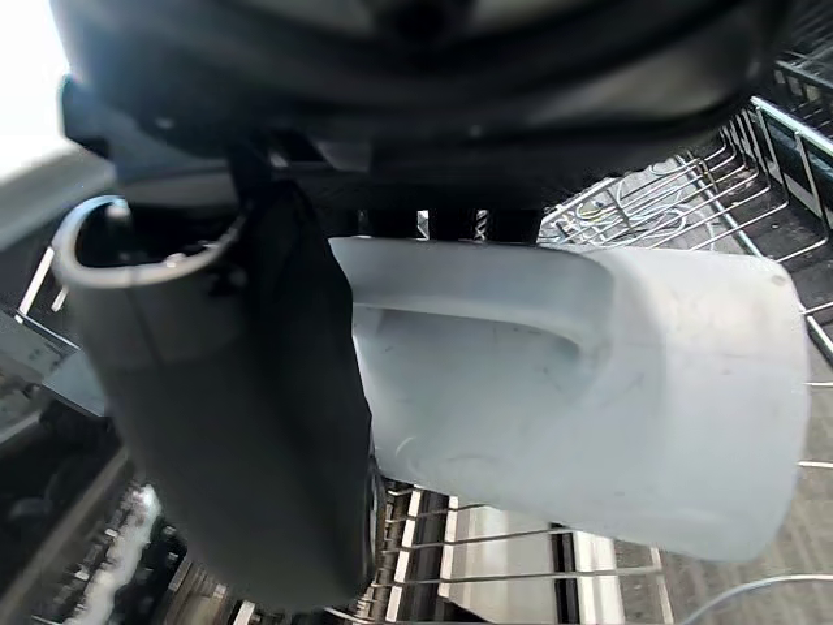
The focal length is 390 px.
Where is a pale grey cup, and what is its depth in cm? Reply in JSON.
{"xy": [572, 392], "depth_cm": 8.5}
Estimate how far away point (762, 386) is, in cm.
7.9
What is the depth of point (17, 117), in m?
0.242
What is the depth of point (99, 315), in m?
0.045
